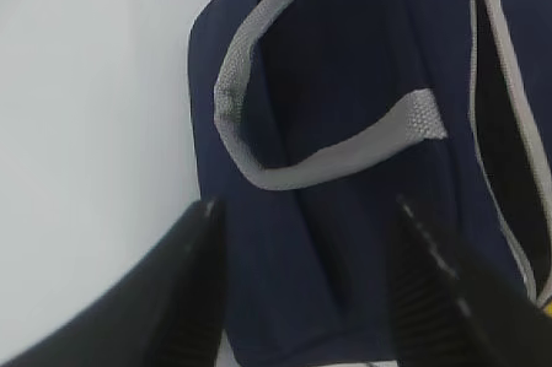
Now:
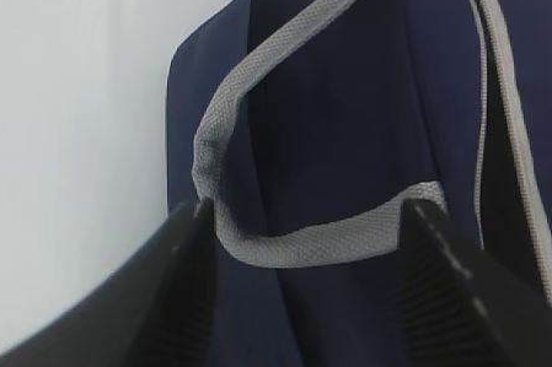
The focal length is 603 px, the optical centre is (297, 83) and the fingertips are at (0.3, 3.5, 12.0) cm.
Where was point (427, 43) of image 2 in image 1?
out of view
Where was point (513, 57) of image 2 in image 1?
out of view
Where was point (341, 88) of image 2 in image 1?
[342, 23]
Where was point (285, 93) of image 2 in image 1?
[293, 37]
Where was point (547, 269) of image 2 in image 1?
[538, 167]
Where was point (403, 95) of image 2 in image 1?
[396, 20]
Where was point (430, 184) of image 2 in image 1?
[423, 91]
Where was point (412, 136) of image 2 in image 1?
[406, 54]
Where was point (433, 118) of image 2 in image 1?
[424, 38]
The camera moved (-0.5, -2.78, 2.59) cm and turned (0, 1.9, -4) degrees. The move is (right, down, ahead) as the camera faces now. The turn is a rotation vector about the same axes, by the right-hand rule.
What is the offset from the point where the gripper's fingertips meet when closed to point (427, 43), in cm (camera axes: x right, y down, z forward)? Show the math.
Same point in image 1: out of view, so can't triangulate
Depth: about 22.8 cm
Right of the camera = (x - centre x) * depth / focal length = (427 - 297) * 22.8 / 603 = 4.9 cm
Down from the camera = (y - centre y) * depth / focal length = (43 - 83) * 22.8 / 603 = -1.5 cm
From the fingertips = (right, down, depth) - fingertips = (4.9, -1.5, 22.8) - (0.3, 3.5, 12.0) = (4.6, -5.0, 10.8) cm
Between the fingers? no
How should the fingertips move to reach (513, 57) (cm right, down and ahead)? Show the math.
Same point in image 1: out of view, so can't triangulate
Depth: about 25.6 cm
Right of the camera = (x - centre x) * depth / focal length = (513 - 297) * 25.6 / 603 = 9.2 cm
Down from the camera = (y - centre y) * depth / focal length = (57 - 83) * 25.6 / 603 = -1.1 cm
From the fingertips = (right, down, depth) - fingertips = (9.2, -1.1, 25.6) - (0.3, 3.5, 12.0) = (8.9, -4.6, 13.6) cm
Between the fingers? no
